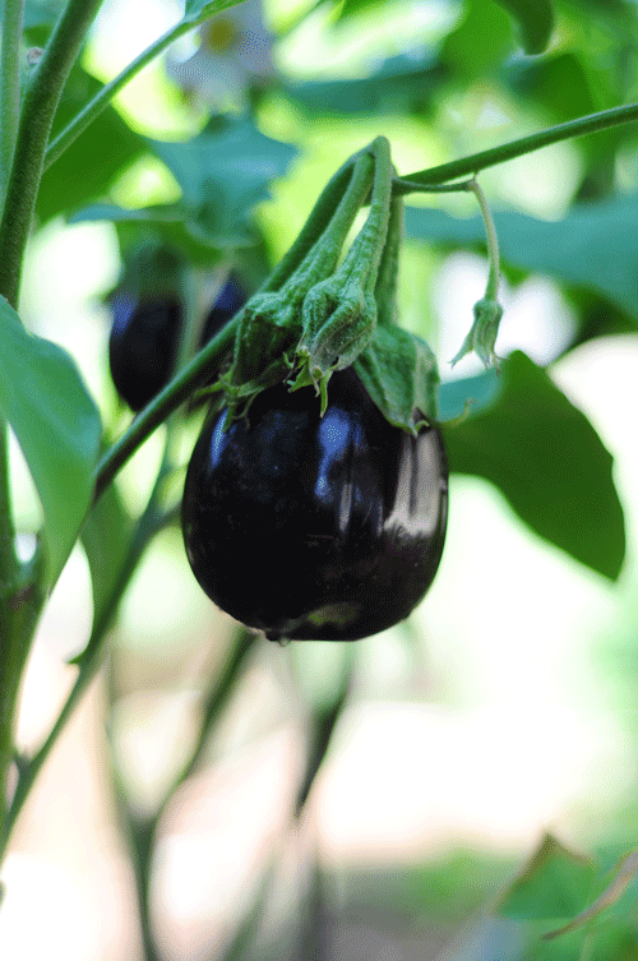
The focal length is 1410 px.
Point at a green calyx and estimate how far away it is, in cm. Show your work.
Location: (337, 310)
Edges: (322, 412), (388, 144)
Size in pixels = √((388 − 322)² + (412 − 144)²) = 276 px
Actual size ≈ 7.4 cm
Depth = focal length × actual size / size in pixels = 1410 × 7.4 / 276 = 37.8 cm
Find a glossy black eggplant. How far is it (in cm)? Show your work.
Location: (315, 513)
Edges: (183, 508), (445, 521)
Size in pixels = √((445 − 183)² + (521 − 508)²) = 262 px
Actual size ≈ 7.1 cm
Depth = focal length × actual size / size in pixels = 1410 × 7.1 / 262 = 38.2 cm
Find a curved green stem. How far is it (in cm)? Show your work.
Location: (490, 241)
Edges: (476, 180), (497, 299)
Size in pixels = √((497 − 476)² + (299 − 180)²) = 121 px
Actual size ≈ 3.2 cm
Depth = focal length × actual size / size in pixels = 1410 × 3.2 / 121 = 37.3 cm
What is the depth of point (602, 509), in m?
0.505
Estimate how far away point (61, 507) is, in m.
0.291
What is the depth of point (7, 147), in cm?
35.6
